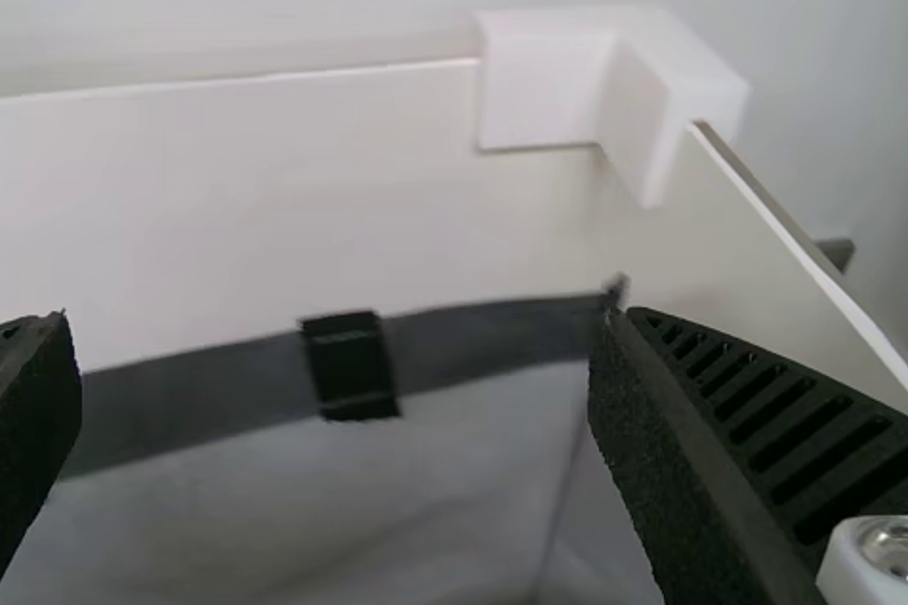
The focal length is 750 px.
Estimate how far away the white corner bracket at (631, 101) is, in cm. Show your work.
Actual span ≈ 12.1 cm
Opposite edges: (484, 49), (734, 138)
Apparent span = √((734 − 484)² + (138 − 49)²) = 265 px
Depth = focal length × actual span ÷ apparent span = 750 × 12.1 ÷ 265 = 34.2 cm
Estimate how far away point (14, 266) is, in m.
0.425
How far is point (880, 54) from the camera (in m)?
0.614
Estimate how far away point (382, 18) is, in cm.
52.4
